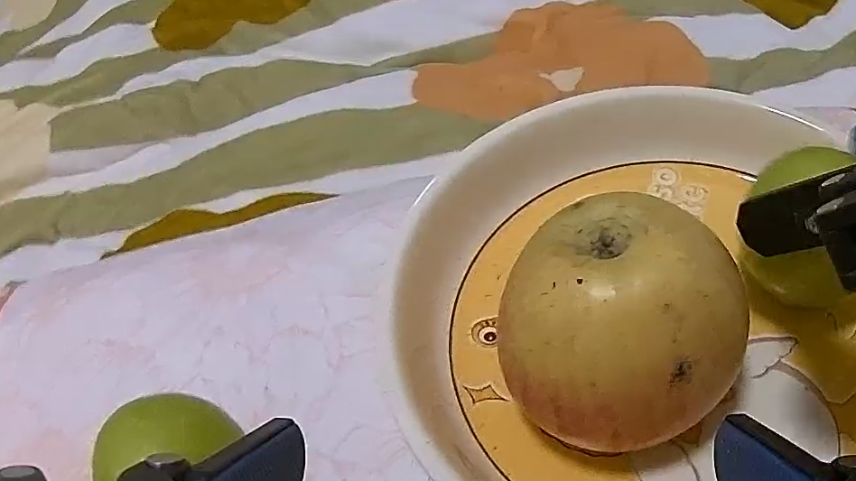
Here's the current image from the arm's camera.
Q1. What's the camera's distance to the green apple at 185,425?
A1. 17.3cm.

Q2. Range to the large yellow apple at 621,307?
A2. 16.4cm.

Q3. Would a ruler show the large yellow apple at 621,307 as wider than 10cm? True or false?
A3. False.

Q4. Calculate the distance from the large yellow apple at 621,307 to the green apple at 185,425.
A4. 12.5cm.

